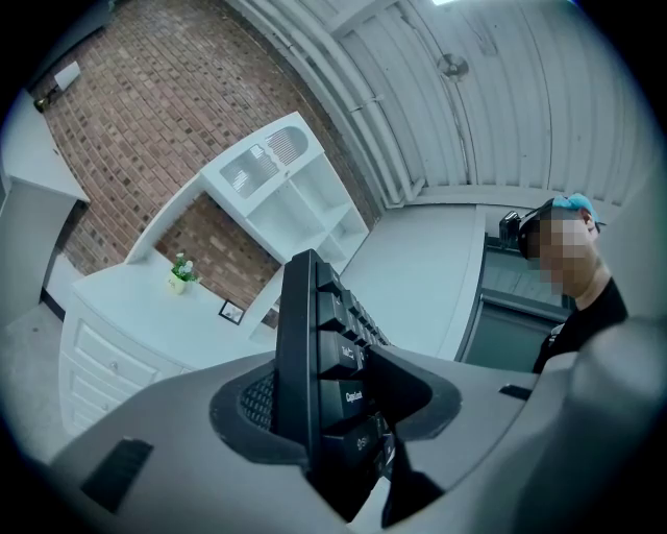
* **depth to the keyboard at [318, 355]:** 8cm
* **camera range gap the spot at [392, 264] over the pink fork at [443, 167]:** not in this picture
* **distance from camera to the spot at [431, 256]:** 123cm
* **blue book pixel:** no blue book in view
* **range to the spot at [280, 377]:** 7cm
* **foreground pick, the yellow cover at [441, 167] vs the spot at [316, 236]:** no yellow cover visible
